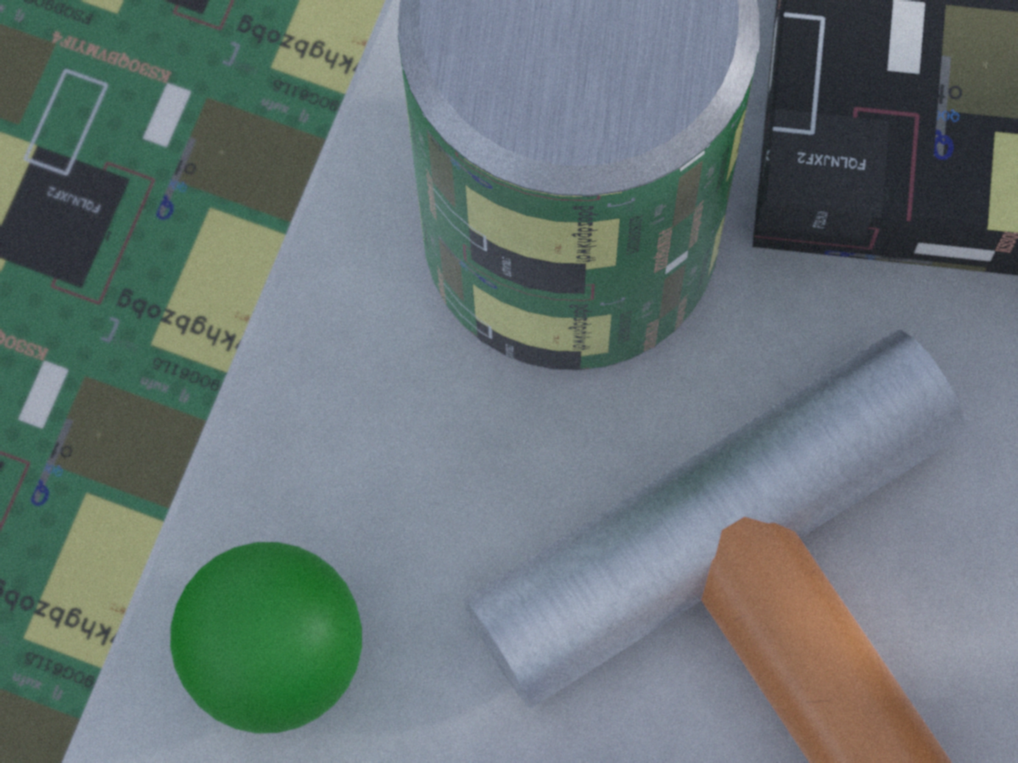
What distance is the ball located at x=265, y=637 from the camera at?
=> About 54.6 centimetres from the camera.
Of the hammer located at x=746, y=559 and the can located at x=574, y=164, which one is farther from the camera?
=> The farther one is the hammer.
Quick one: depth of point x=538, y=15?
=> Approximately 49.3 centimetres.
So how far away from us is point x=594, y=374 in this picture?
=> Close to 60.2 centimetres.
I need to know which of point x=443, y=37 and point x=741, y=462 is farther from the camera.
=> Probably point x=741, y=462.
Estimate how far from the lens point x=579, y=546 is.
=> Looks like 56.7 centimetres.
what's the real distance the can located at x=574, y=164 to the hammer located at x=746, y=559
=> 11.5 centimetres
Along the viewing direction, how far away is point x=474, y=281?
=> Roughly 55.9 centimetres from the viewpoint.
